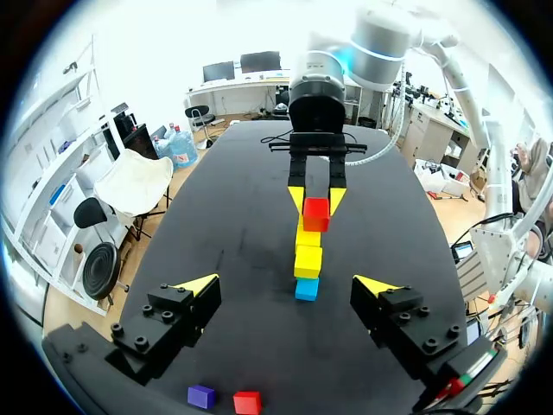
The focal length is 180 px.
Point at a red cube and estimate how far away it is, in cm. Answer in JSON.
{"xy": [315, 207], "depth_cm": 21.6}
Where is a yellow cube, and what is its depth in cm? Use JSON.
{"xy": [308, 264], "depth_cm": 20.4}
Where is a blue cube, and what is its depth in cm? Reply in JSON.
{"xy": [308, 287], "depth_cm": 23.9}
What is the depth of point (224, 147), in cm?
56.9
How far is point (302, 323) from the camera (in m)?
0.230
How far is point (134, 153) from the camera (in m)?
1.017
